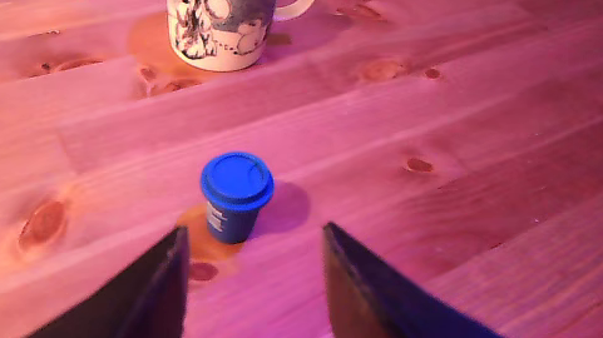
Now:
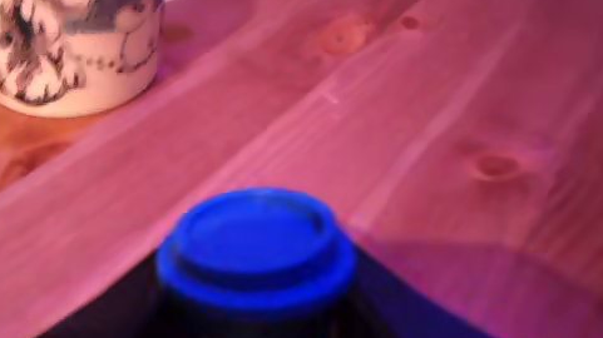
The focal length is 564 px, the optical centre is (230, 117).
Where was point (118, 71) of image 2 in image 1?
[234, 53]
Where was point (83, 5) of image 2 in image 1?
[223, 18]
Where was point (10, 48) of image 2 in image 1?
[186, 28]
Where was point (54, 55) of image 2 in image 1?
[204, 37]
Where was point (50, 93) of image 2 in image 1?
[198, 54]
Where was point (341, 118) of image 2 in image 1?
[347, 114]
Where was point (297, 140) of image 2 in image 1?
[315, 117]
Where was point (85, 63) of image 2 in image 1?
[218, 44]
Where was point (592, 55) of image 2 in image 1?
[544, 129]
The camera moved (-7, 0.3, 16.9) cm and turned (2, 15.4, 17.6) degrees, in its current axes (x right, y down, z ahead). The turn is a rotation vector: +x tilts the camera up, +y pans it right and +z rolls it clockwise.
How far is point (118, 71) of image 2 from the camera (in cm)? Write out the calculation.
Same point in image 1: (234, 53)
Lens distortion: small
With the camera's turn undone = (234, 53) rotated by (-2, -15.4, -17.6) degrees = (64, 96)
Disparity in x = 64 − 118 = -54 px
Pixels from centre = 64 − 230 = -166 px
Depth = (focal length × move right − pixels from centre × move ahead) ÷ disparity = (564 × (-7) − (-166) × 16.9) ÷ (-54) = (-3948 − (-2805.4)) ÷ (-54) = -1142.6 ÷ (-54) = 21.2 cm
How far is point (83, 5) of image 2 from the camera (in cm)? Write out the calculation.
Same point in image 1: (223, 18)
Lens distortion: small
With the camera's turn undone = (223, 18) rotated by (-2, -15.4, -17.6) degrees = (41, 65)
Disparity in y = 65 − 5 = 60 px
Pixels from centre = 65 − 117 = -52 px
Depth = (focal length × move down − pixels from centre × move ahead) ÷ disparity = (564 × 0.3 − (-52) × 16.9) ÷ 60 = (169.2 − (-878.8)) ÷ 60 = 1048 ÷ 60 = 17.5 cm
